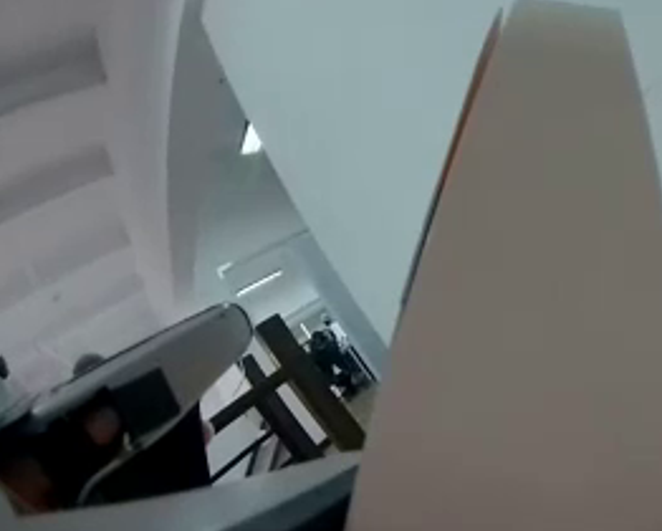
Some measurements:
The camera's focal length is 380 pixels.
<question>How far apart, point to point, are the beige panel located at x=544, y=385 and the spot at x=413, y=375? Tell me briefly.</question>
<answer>Just about 30 millimeters.</answer>
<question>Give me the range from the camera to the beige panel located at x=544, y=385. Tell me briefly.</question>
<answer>Roughly 72 millimeters.</answer>
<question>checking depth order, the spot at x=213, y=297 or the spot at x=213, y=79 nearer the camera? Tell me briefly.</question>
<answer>That's the spot at x=213, y=79.</answer>
